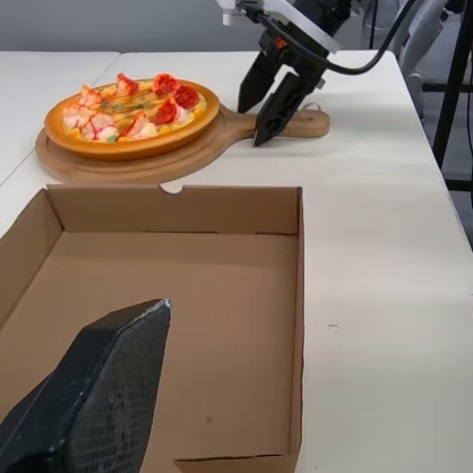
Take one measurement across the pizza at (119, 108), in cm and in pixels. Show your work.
Physical span ≈ 15.1 cm
Opposite edges: (65, 108), (206, 108)
Span in the image = 206 - 65 = 141 px
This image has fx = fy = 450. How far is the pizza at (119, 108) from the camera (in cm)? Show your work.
Distance from the camera = focal length × physical span / span in the image = 450 × 15.1 / 141 = 48.2 cm
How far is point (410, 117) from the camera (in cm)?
50.4
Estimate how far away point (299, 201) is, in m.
0.318
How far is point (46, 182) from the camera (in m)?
0.417
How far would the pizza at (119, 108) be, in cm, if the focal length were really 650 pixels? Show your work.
Distance from the camera = focal length × physical span / span in the image = 650 × 15.1 / 141 = 69.6 cm
